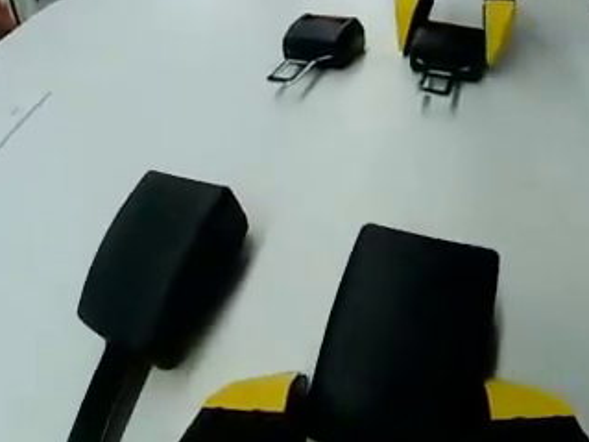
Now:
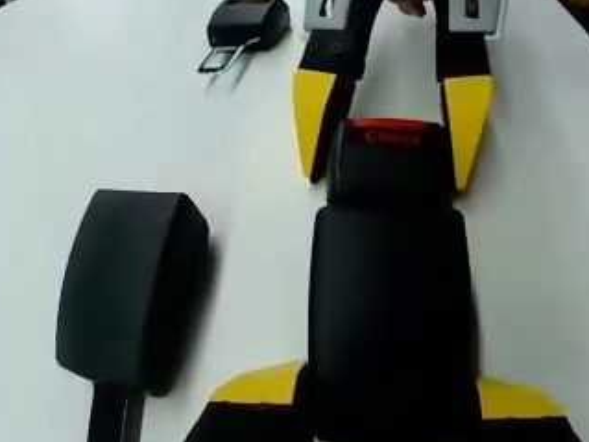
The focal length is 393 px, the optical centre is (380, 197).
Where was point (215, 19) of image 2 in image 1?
[291, 33]
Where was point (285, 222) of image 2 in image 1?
[325, 232]
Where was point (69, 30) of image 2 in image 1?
[153, 22]
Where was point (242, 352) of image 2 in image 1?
[254, 345]
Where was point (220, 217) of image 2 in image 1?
[262, 215]
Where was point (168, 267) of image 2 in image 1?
[201, 250]
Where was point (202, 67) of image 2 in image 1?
[272, 76]
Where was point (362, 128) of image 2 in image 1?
moved
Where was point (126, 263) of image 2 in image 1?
[161, 239]
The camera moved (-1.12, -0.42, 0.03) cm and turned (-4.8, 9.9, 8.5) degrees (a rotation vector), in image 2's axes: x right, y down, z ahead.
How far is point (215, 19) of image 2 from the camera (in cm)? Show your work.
In image 1: (291, 33)
Lens distortion: too large to triangulate
Depth by eye ≈ 23.6 cm
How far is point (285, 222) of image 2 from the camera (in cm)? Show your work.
In image 1: (325, 232)
Lens distortion: small
Without the rotation = (325, 232) rotated by (4.8, -9.9, -8.5) degrees = (258, 213)
Disparity in x = 258 − 285 = -27 px
Pixels from centre = 258 − 380 = -122 px
Depth = (focal length × move right − pixels from centre × move ahead) / disparity = (393 × (-1.12) − (-122) × 0.03) / (-27) = (-440.16 − (-3.66)) / (-27) = -436.5 / (-27) = 16.2 cm
